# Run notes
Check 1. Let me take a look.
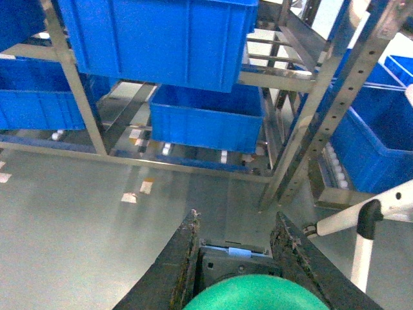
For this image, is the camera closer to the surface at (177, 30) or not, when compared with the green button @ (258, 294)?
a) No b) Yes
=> a)
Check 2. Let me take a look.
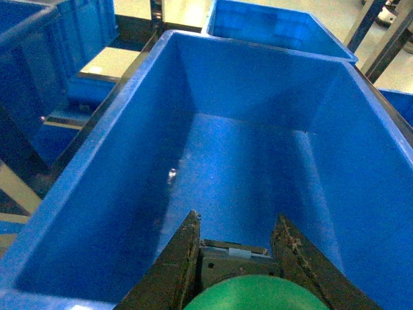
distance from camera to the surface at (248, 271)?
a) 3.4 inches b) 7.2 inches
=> a)
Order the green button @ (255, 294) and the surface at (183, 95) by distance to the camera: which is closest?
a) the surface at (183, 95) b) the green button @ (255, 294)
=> b)
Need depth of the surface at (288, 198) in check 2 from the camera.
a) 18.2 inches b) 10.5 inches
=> a)
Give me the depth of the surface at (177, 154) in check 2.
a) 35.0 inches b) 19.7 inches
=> b)
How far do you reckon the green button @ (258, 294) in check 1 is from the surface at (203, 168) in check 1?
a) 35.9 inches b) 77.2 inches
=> a)
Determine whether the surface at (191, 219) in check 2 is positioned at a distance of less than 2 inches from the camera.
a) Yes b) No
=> b)
